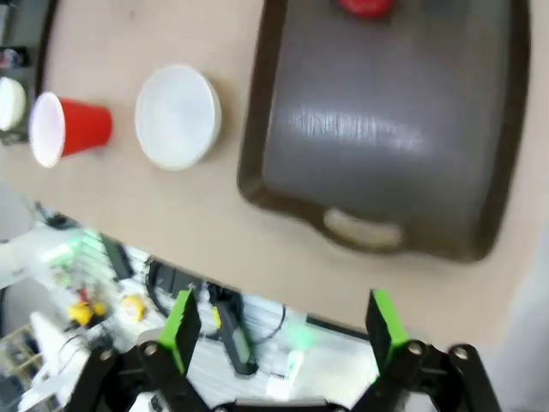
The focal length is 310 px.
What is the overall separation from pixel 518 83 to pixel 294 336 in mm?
531

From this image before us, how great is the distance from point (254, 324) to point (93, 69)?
0.549 meters

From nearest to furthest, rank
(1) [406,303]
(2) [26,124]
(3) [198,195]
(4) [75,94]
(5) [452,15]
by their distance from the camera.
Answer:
(5) [452,15] → (1) [406,303] → (3) [198,195] → (4) [75,94] → (2) [26,124]

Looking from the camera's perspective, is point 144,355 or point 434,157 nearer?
point 144,355

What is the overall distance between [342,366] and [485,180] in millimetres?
384

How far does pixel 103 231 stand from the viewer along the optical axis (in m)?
0.475

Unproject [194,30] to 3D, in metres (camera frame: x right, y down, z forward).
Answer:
(-0.103, -0.231, 0.340)

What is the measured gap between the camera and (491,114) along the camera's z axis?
25.3 centimetres

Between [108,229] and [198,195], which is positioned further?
[108,229]

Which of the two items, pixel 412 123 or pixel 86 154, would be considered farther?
pixel 86 154

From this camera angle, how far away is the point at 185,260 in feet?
1.386

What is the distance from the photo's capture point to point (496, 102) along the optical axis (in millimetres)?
248

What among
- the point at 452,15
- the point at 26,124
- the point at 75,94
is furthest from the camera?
the point at 26,124

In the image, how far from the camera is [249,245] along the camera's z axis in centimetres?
38.2

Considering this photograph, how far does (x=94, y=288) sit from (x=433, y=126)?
0.866m

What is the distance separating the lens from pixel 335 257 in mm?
348

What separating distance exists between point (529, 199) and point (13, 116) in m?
0.871

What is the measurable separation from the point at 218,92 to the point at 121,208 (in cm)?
24.1

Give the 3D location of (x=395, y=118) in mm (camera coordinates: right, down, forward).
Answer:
(122, -95, 289)

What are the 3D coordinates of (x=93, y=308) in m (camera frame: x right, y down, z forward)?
(-0.495, 0.260, 0.720)

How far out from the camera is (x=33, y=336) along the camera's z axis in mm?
2293

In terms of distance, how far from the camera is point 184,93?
36.4 cm

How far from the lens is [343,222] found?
0.333m
